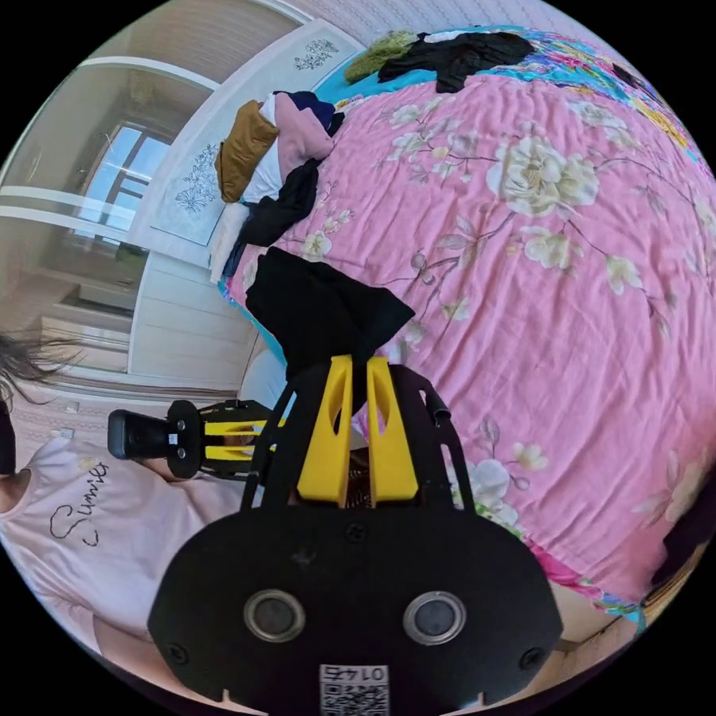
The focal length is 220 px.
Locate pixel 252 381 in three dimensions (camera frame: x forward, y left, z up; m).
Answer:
(0.505, 0.260, -0.058)

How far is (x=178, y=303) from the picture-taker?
1097 mm

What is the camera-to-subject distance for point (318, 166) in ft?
1.577

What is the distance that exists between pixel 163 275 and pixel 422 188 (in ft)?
4.675

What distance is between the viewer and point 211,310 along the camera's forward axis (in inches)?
50.13

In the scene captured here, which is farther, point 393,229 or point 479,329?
point 393,229

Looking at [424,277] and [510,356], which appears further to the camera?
[424,277]

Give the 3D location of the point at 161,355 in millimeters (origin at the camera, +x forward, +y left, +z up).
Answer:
(1148, 1329, 14)

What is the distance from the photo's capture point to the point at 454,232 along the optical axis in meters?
0.258

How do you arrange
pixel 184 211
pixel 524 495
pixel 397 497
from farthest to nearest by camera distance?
pixel 184 211 > pixel 524 495 > pixel 397 497

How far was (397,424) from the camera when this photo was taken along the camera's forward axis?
79 millimetres

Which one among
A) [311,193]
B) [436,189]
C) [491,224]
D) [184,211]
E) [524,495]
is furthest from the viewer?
[184,211]

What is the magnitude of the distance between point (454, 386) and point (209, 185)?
134.8 cm

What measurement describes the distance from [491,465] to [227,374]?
1836 millimetres

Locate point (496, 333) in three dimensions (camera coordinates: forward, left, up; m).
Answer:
(0.215, -0.152, 0.027)

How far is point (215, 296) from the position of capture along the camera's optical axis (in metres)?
1.246

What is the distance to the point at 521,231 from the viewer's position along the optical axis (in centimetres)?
19.9

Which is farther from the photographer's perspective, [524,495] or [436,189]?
[436,189]

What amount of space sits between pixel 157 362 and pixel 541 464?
1.843m

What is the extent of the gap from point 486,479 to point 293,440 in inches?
9.15

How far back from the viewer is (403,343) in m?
0.282

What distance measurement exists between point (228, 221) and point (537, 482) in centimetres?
99.3

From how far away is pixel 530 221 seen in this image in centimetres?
19.1
